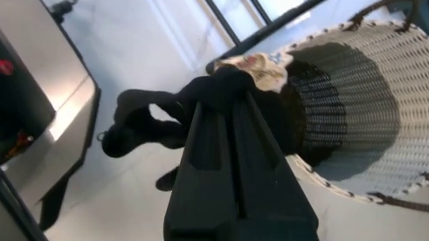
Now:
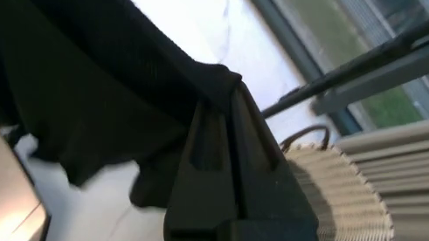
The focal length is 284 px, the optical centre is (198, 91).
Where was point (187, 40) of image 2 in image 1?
out of view
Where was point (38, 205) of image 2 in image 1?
[86, 77]
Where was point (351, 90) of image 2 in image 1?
out of view
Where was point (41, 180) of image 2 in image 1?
[93, 65]
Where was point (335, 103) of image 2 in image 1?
out of view
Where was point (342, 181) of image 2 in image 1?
[419, 72]
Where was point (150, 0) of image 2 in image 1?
out of view
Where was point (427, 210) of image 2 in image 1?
out of view
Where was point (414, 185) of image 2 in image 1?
out of view
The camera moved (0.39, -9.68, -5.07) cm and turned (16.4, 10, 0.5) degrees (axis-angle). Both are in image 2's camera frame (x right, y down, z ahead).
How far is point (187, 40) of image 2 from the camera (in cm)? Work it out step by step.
Same point in image 1: out of view, so can't triangulate
Depth by eye ≈ 118.7 cm
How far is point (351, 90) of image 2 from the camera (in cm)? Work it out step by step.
Same point in image 1: out of view, so can't triangulate
Depth by eye ≈ 119.0 cm
